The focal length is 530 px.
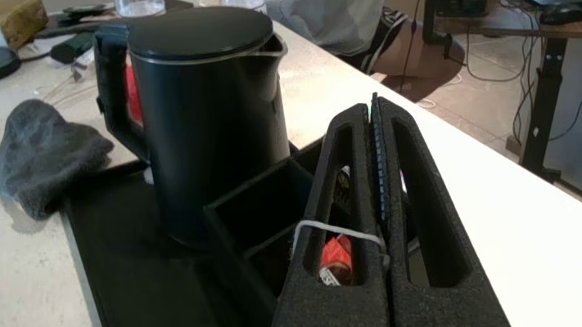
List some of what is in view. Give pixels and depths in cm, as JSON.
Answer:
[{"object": "matte black kettle", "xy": [211, 113], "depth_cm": 41.6}]

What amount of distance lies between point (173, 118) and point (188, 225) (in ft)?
0.34

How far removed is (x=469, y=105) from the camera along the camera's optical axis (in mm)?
2230

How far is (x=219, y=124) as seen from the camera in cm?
42.3

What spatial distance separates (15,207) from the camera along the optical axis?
0.58 metres

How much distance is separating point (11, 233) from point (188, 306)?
227 mm

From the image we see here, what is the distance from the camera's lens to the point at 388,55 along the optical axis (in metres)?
1.49

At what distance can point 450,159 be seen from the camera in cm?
57.6

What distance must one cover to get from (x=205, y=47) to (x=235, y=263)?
161 mm

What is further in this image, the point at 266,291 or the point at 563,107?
the point at 563,107

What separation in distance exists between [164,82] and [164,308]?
0.585 feet

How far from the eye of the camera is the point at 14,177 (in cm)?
58.0

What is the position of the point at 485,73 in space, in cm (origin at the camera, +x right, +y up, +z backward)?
(93.4, 42.9, -245.7)

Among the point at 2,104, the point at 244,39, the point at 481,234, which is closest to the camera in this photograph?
the point at 244,39

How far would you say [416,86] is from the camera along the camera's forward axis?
59.38 inches

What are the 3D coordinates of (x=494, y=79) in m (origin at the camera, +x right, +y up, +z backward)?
(0.957, 0.392, -2.394)

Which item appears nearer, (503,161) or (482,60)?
(503,161)

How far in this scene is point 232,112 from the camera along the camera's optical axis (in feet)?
1.38
